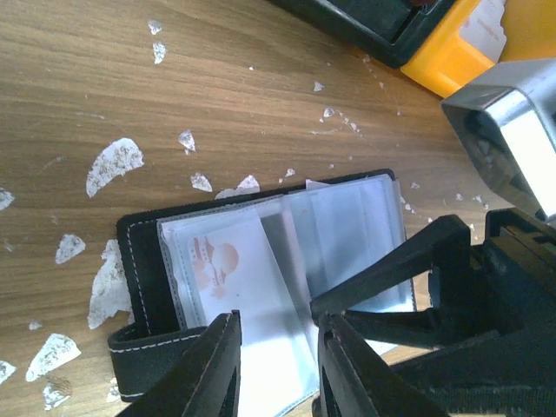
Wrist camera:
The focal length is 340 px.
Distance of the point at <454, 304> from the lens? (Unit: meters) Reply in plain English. The distance between the lens and the point at <454, 304> is 0.152 m.
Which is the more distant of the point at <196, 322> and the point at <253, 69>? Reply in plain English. Between the point at <196, 322> and the point at <253, 69>, the object deeper in the scene is the point at <253, 69>.
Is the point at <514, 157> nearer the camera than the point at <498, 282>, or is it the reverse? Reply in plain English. Looking at the point at <514, 157> and the point at <498, 282>, what sits nearer the lens is the point at <514, 157>.
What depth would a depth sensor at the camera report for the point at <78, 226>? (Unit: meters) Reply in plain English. Along the camera's viewing axis, the point at <78, 226> is 0.127 m out.
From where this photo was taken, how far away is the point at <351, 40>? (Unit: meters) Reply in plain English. Measured from the camera, the point at <351, 40> is 0.169 m away.
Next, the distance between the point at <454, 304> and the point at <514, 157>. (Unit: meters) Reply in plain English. The segment joining the point at <454, 304> and the point at <514, 157> has a length of 0.079 m.
